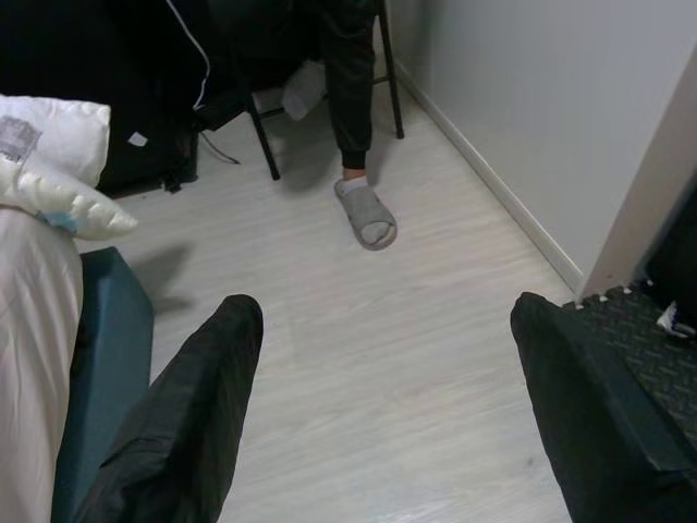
Input: Any idea how far the point at x=517, y=222 is from the point at x=429, y=221? Report lengths in centimetres.
Output: approximately 20.2 cm
Input: So how far away from us is the point at x=429, y=221 in this picture? Report lengths in centimetres.
Output: approximately 109.0 cm
Input: Depth order question: does the point at x=440, y=129 come after the point at x=517, y=222 going away from the camera? Answer yes or no.
Output: yes
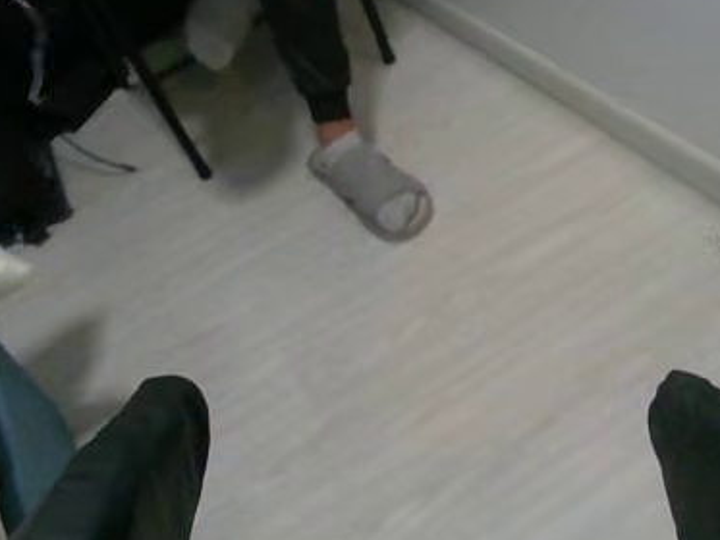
Input: Any idea how far the point at x=257, y=234 is from the point at x=626, y=506? Report lengths in centimetres.
Output: approximately 67.5 cm
Input: So how far away from us is the point at x=626, y=506 in this picture? Report lengths in centimetres.
Output: approximately 79.4 cm
Input: Depth order question: does the point at x=360, y=112 come after the point at x=267, y=425 going away from the camera? Answer yes or no.
Output: yes
